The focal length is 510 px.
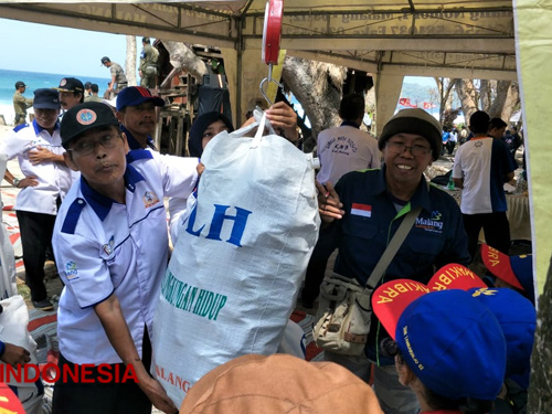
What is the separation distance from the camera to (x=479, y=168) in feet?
17.6

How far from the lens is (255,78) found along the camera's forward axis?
244 inches

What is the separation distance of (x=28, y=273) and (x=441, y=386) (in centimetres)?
379

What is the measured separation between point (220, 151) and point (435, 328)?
753mm

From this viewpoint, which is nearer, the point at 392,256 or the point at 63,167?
the point at 392,256

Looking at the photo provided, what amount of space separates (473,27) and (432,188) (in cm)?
411

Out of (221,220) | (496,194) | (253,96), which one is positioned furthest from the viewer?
(253,96)

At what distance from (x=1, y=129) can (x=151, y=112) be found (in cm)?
2213

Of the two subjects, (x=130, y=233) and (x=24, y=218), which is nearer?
(x=130, y=233)

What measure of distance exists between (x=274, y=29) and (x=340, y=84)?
9622 mm

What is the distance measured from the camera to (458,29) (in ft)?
18.3

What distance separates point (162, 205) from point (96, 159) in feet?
1.09

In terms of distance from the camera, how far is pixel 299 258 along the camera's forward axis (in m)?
1.41

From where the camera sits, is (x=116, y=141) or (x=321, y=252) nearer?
(x=116, y=141)

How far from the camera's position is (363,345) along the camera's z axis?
1.98 meters

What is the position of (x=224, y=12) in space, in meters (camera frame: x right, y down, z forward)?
(-0.59, -2.23, 5.90)

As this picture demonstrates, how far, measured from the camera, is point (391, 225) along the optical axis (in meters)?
2.06

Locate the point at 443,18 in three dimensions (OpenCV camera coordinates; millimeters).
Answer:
(1761, -1993, 5528)

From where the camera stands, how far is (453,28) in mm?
5625

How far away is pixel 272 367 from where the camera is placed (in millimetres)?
890

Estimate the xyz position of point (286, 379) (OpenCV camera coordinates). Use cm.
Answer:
(2, 29, 86)

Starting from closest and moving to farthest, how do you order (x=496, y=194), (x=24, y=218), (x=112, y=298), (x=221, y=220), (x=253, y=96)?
(x=221, y=220) < (x=112, y=298) < (x=24, y=218) < (x=496, y=194) < (x=253, y=96)

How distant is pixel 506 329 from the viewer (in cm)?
143
